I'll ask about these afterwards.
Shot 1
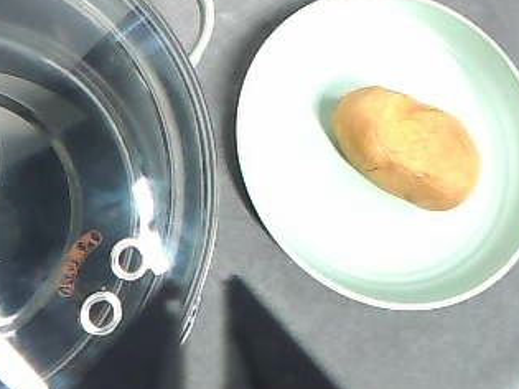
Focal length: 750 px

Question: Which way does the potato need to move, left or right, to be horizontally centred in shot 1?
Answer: left

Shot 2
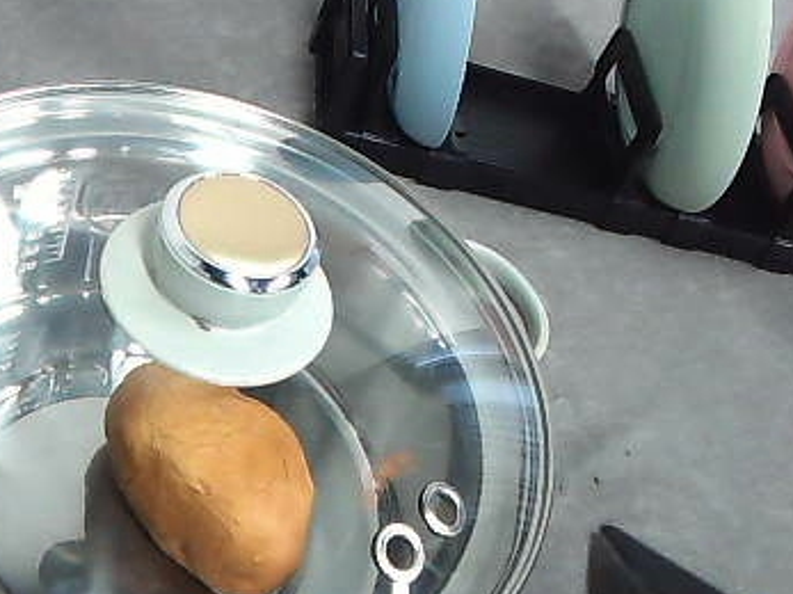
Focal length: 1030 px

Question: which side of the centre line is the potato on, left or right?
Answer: left

